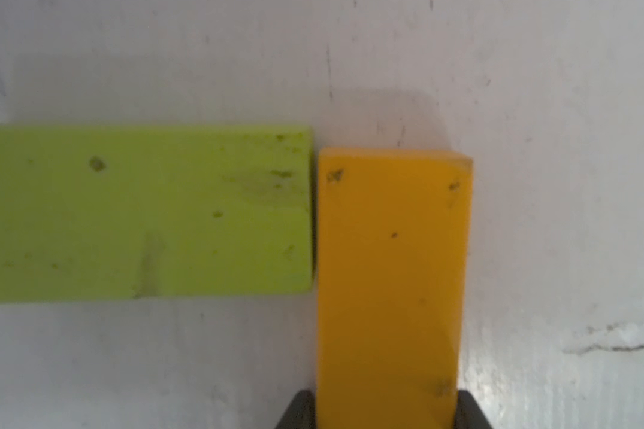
what sideways move puts the gripper in line with the yellow block at pixel (392, 267)? -> right: 0.6cm
I need the distance from the fingertips to the lime-green block at pixel (88, 212). -> about 6.9cm
camera image wise should i go up or down to be aiming at the yellow block at pixel (392, 267) -> up
